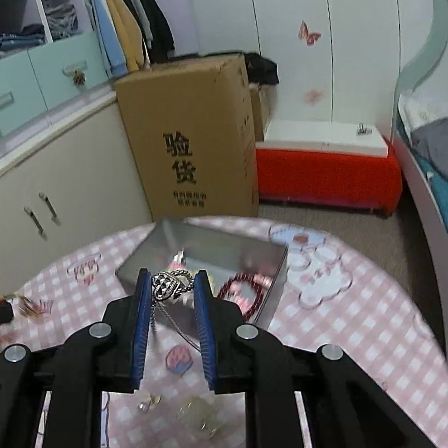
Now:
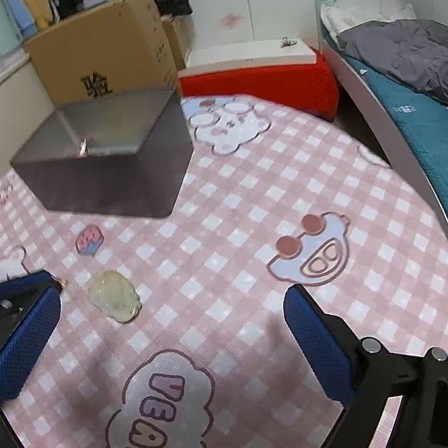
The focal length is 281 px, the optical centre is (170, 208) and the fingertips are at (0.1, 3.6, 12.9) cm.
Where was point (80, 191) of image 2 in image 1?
[174, 307]
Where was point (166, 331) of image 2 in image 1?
out of view
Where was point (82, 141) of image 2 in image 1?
[180, 250]
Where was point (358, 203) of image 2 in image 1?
[399, 372]
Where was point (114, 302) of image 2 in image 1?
[195, 423]
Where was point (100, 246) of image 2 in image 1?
[189, 370]
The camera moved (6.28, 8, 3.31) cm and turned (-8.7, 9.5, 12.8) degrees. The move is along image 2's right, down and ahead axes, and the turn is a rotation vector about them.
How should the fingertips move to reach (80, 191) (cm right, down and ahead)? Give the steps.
In image 1: (174, 307)
Lens distortion: too large to triangulate
Estimated depth ≈ 22.0 cm
Right of the camera ≈ -7.3 cm
Down from the camera ≈ -1.4 cm
Offset = (right, down, depth) − fingertips = (-7.3, -1.4, 22.0) − (0.1, 3.6, 12.9) = (-7.4, -5.0, 9.1) cm
If I closed now, would that point be between the fingertips? no
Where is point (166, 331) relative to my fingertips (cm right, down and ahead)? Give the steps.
In image 1: out of view, so can't triangulate
Estimated depth ≈ 16.0 cm
Right of the camera ≈ -0.3 cm
Down from the camera ≈ 7.5 cm
Offset = (right, down, depth) − fingertips = (-0.3, 7.5, 16.0) − (0.1, 3.6, 12.9) = (-0.4, 3.9, 3.1) cm
If I closed now, would that point be between the fingertips? no
